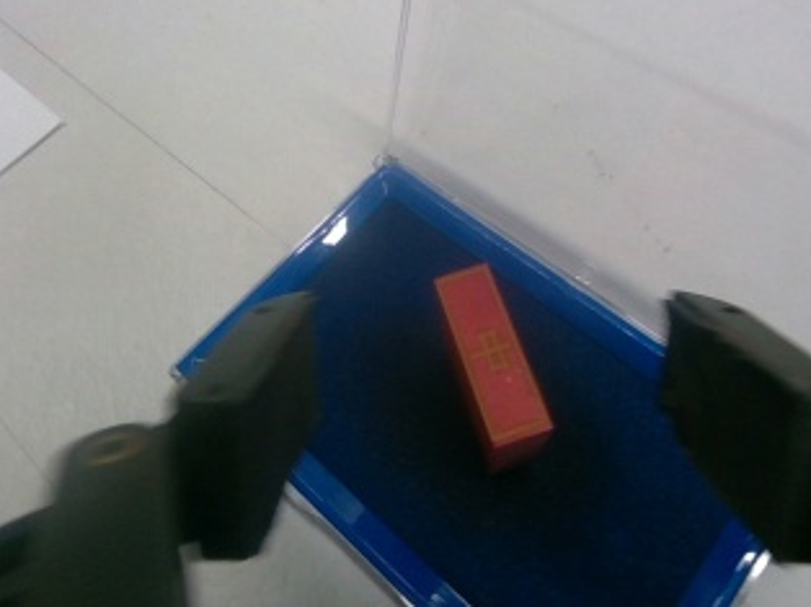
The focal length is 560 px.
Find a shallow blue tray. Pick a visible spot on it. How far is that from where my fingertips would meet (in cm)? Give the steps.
Where the fingertips would meet: pixel (482, 329), depth ≈ 11.2 cm
Shallow blue tray: pixel (600, 528), depth ≈ 12.3 cm
Ahead = object depth - fingertip depth = 12.3 - 11.2 = 1.1 cm
Right of the fingertips ≈ 2.7 cm
Down from the fingertips ≈ 4.5 cm
Straight-line distance = sqrt(ahead^2 + right^2 + down^2) = sqrt(1.1^2 + 2.7^2 + 4.5^2) = 5.4 cm
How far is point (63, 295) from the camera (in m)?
0.17
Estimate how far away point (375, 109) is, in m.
0.20
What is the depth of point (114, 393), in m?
0.16
